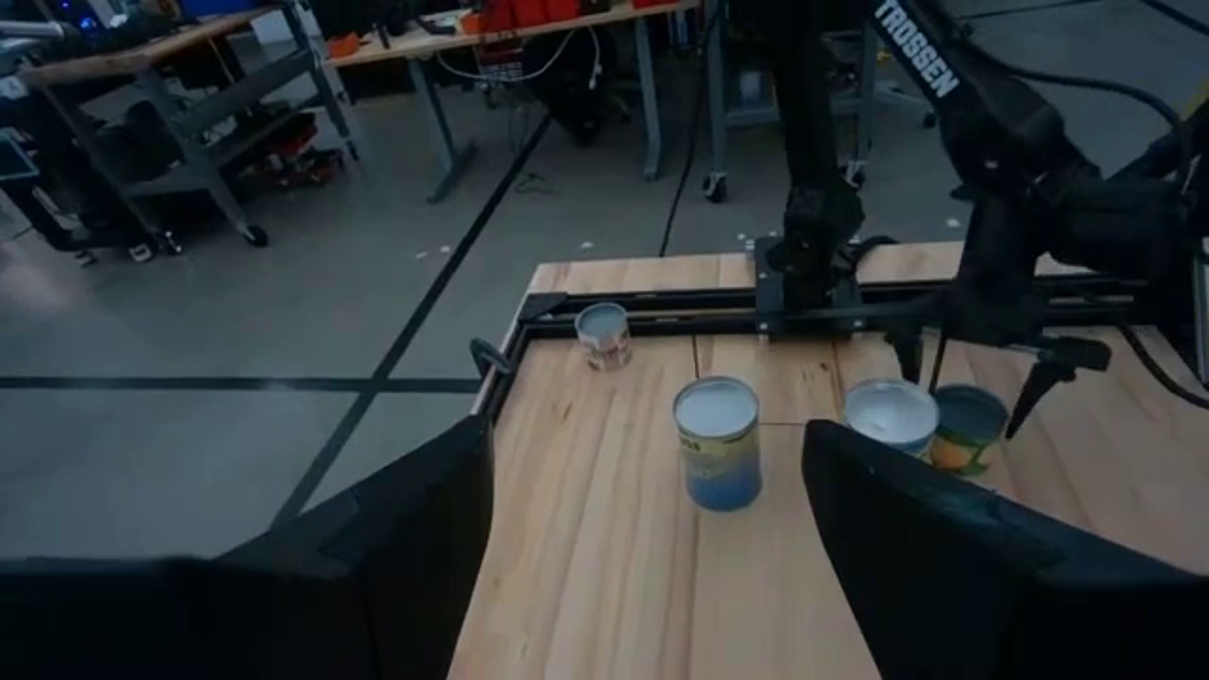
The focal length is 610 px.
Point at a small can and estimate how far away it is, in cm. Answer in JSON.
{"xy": [601, 329], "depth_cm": 75.2}
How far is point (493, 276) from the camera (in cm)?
273.3
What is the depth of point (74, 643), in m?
0.035
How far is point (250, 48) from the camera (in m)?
3.967
